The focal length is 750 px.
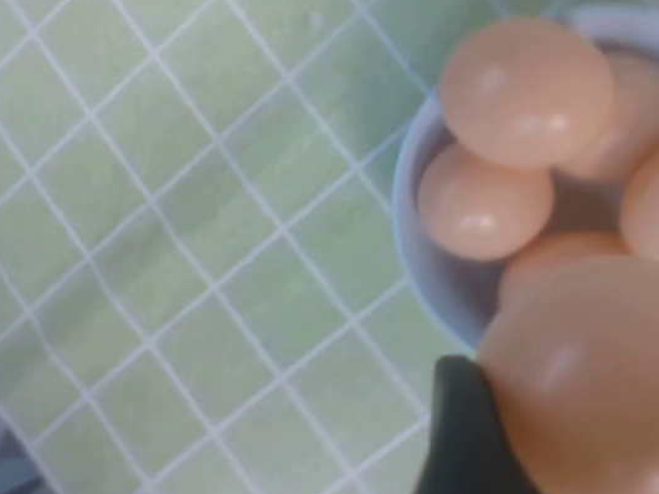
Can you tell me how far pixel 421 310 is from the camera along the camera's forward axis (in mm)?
297

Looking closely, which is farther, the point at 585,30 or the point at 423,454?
the point at 423,454

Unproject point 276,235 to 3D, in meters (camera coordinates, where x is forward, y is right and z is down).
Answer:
(0.317, -0.023, -0.005)

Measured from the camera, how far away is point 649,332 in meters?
0.10

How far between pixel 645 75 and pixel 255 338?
0.18m

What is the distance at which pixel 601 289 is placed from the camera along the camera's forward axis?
11.1 centimetres

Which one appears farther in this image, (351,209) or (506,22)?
(351,209)

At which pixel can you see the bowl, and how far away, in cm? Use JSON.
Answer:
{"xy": [431, 263], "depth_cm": 25.9}

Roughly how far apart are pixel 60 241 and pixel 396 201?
17.7 cm

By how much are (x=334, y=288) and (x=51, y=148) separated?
15.1cm

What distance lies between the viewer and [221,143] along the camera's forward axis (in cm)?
32.5

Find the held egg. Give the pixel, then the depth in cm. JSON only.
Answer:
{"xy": [621, 400], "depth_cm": 10.1}

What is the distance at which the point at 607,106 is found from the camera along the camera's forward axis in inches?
8.32

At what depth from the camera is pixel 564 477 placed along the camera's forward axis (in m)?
0.10

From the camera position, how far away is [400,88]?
301 mm

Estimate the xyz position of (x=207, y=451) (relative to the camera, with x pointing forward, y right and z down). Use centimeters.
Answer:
(32.5, -5.3, 8.9)

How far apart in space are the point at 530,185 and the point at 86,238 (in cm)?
20.4

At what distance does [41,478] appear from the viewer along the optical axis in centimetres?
35.2
